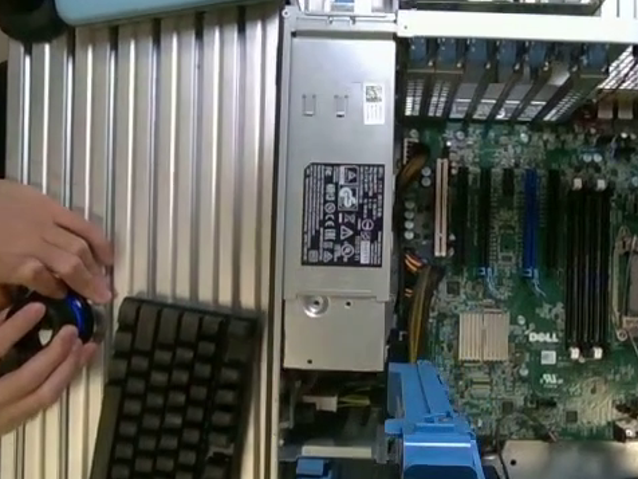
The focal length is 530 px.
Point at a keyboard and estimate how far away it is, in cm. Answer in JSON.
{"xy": [178, 375], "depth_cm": 45.7}
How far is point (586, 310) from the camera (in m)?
0.477
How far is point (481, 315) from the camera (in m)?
0.473
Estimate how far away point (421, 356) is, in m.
0.403
